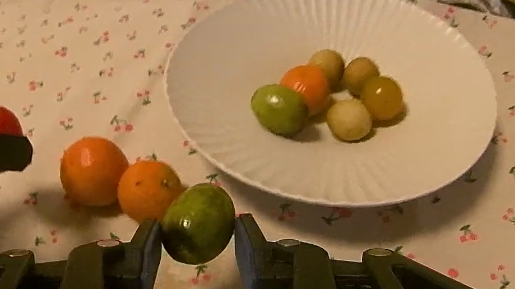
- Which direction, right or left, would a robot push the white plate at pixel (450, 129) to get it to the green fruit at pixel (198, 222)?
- left
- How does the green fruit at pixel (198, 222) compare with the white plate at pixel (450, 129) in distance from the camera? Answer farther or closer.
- closer
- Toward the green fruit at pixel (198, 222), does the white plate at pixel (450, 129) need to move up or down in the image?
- down
